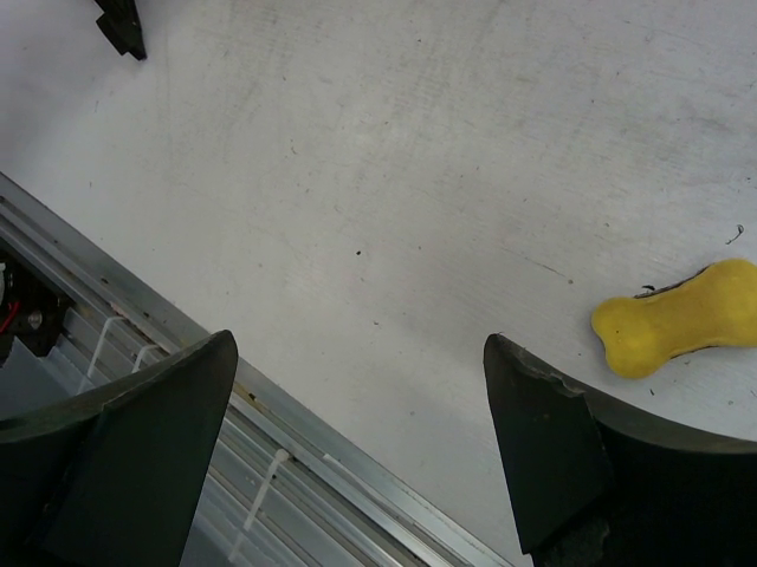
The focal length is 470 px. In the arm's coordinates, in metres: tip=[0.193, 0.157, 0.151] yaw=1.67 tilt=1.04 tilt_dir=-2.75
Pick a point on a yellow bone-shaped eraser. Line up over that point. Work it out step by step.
Yellow bone-shaped eraser: at (707, 310)
Going straight down, the gripper lands at: (472, 338)
Gap right in the image ≈ 0.114 m
Gap up in the image ≈ 0.014 m
Image right, in the arm's axes = (cos(yaw), sin(yaw)) = (cos(1.67), sin(1.67)) = (-0.099, 0.995)
Image up, in the arm's axes = (-sin(yaw), cos(yaw)) = (-0.995, -0.099)
Move = gap right × image right + gap up × image up = 0.114 × (-0.099, 0.995) + 0.014 × (-0.995, -0.099) = (-0.025, 0.112) m
New position = tip + move = (0.193, 0.157) + (-0.025, 0.112) = (0.168, 0.269) m
Length of the move = √((-0.025)² + 0.112²) = 0.115 m
Lined up already (within 0.02 m)? 0.115 ≥ 0.02, so no
